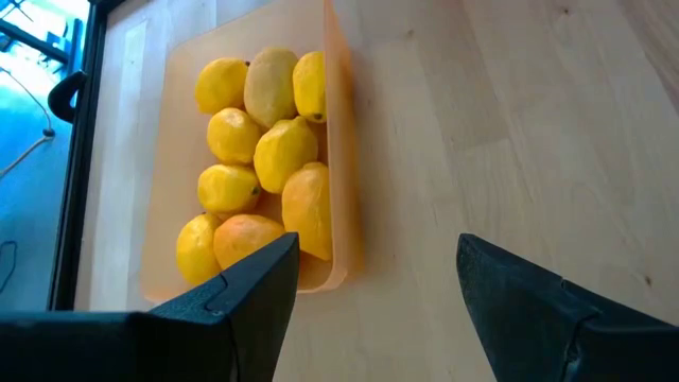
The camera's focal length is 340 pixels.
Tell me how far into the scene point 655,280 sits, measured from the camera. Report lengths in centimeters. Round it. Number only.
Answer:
20
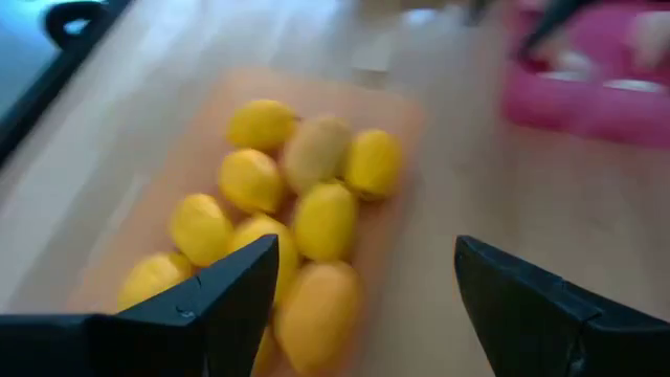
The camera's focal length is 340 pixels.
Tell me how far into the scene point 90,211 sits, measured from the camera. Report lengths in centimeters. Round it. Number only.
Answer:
32
